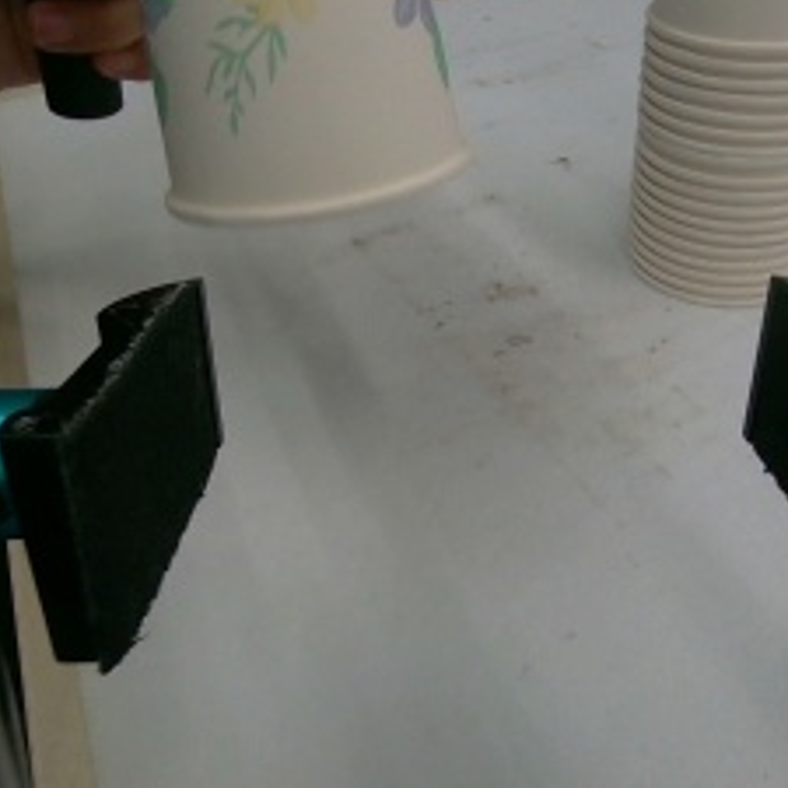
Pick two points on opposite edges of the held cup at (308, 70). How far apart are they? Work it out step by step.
Actual size ≈ 5.7 cm
Edges: (157, 92), (441, 52)
Size in pixels = √((441 − 157)² + (92 − 52)²) = 287 px
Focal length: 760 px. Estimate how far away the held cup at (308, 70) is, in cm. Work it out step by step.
Distance = focal length × actual size ÷ size in pixels = 760 × 5.7 ÷ 287 = 15.1 cm
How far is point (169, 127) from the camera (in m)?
0.154
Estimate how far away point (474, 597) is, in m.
0.197
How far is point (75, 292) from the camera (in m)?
0.323
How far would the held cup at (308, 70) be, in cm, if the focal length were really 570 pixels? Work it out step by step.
Distance = focal length × actual size ÷ size in pixels = 570 × 5.7 ÷ 287 = 11.3 cm
